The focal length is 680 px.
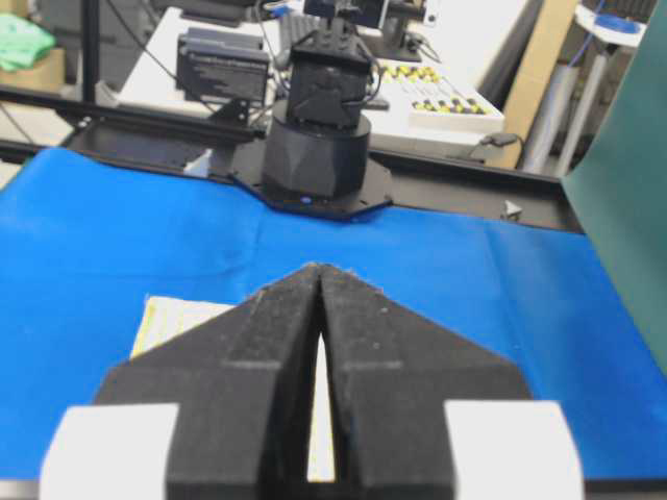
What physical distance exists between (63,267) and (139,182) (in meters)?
0.199

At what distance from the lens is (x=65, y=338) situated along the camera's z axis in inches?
22.22

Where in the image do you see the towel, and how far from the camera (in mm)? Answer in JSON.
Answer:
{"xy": [178, 319], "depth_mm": 597}

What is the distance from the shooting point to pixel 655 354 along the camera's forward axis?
0.640 m

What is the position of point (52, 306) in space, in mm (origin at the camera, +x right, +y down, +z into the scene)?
(-243, 42, 596)

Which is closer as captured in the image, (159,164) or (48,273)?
(48,273)

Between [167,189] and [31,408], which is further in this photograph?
[167,189]

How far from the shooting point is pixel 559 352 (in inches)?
24.95

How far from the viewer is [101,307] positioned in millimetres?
605

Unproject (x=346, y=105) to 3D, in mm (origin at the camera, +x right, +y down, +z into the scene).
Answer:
(19, -167, 733)

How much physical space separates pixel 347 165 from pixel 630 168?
12.08 inches

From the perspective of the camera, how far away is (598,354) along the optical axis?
2.092 ft

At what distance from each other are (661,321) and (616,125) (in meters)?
0.238

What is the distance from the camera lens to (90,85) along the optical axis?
3.426 feet

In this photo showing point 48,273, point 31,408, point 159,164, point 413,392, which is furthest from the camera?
point 159,164

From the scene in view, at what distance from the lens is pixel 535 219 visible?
889 mm

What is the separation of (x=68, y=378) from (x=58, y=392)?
16 mm

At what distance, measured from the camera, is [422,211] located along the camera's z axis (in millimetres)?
852
